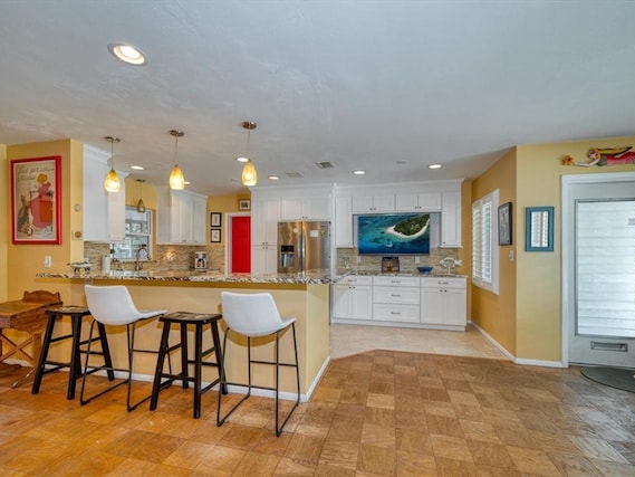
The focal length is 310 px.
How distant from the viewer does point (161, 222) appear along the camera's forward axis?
5.69 metres

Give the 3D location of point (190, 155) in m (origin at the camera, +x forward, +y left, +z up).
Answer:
(3.73, 1.52, 0.99)

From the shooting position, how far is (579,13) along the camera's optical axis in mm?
1455

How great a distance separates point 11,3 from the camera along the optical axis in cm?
143

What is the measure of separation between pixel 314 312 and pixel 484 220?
3.07 metres

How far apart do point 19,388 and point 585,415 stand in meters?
4.72

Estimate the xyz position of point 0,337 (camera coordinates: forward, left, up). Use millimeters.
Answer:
(3200, 3218, -1008)

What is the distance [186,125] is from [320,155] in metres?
1.51

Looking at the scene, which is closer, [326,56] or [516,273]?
[326,56]

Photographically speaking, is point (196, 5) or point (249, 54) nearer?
point (196, 5)

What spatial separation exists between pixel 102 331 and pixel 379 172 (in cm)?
375

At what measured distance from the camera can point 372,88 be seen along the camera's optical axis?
2.15m

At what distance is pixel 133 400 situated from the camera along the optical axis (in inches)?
102

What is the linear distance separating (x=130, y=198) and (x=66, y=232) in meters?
2.06

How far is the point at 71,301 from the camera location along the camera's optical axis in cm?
318

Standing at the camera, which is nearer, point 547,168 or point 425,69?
point 425,69

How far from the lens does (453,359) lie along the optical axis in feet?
11.7

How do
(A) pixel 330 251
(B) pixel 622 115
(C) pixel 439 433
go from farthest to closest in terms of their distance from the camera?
(A) pixel 330 251
(B) pixel 622 115
(C) pixel 439 433

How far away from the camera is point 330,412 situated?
2.40m

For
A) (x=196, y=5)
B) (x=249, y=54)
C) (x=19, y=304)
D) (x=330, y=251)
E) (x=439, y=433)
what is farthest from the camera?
(x=330, y=251)

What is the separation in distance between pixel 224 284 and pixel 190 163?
206cm

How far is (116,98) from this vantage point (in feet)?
7.58

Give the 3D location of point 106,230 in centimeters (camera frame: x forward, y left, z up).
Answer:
(370, 248, 9)
